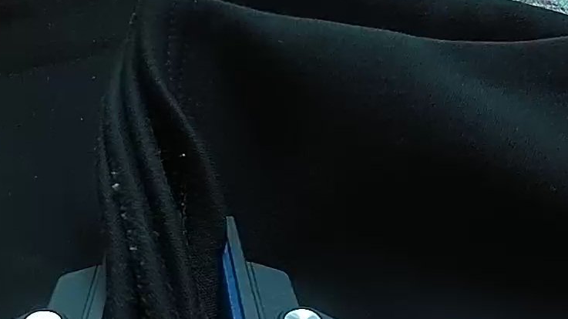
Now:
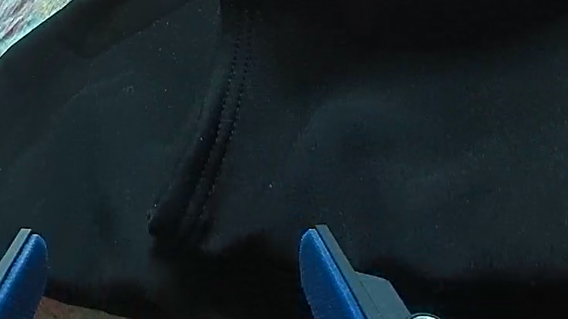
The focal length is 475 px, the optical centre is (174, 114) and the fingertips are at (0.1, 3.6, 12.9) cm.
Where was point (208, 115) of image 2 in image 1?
[88, 242]
